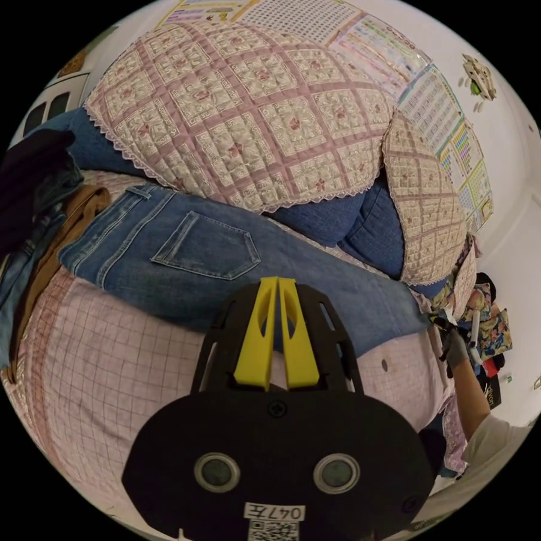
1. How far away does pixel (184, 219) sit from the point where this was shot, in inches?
15 in
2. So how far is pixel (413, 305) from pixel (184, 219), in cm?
116 cm
